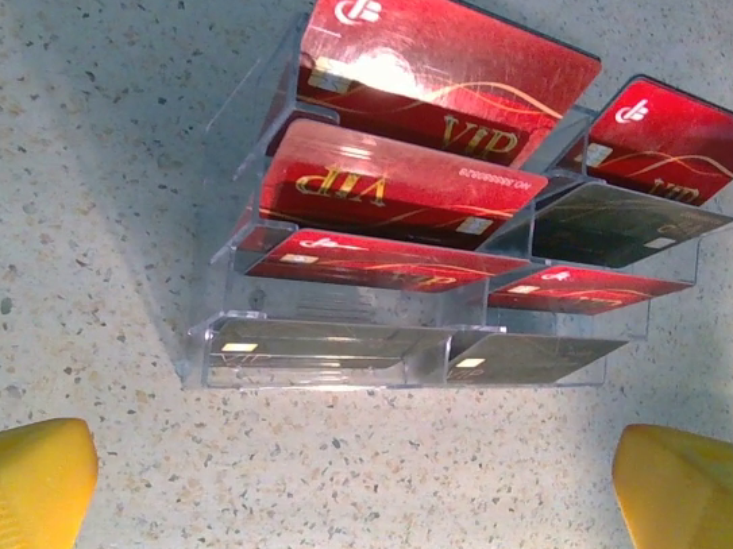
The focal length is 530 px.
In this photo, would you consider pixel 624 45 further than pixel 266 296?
Yes

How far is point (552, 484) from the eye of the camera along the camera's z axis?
28.9 centimetres

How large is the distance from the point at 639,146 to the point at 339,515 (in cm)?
18.6

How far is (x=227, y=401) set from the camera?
0.674 ft

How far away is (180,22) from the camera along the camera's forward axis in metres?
0.201

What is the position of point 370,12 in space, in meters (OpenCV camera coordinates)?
(0.001, -0.061, 0.119)

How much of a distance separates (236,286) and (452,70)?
118 millimetres

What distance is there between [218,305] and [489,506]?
0.556 ft

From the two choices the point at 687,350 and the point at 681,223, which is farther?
the point at 687,350

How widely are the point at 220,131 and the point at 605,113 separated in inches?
5.52

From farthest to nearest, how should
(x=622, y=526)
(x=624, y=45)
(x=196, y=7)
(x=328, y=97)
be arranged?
(x=624, y=45)
(x=622, y=526)
(x=196, y=7)
(x=328, y=97)

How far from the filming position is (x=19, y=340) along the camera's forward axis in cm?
17.1

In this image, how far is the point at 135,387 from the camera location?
0.619 feet

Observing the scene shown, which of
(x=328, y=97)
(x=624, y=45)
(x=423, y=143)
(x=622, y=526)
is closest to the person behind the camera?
(x=328, y=97)

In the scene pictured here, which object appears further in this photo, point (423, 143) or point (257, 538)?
point (257, 538)

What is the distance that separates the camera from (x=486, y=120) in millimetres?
155

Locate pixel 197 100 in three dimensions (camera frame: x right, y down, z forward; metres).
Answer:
(-0.067, -0.069, 0.203)

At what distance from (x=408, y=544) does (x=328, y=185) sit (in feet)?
0.589

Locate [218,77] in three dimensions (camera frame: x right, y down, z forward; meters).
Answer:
(-0.060, -0.080, 0.208)

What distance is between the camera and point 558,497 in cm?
29.0

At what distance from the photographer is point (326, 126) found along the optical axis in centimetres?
12.6

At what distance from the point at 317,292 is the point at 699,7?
1.204ft

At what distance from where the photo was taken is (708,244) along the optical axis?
372mm
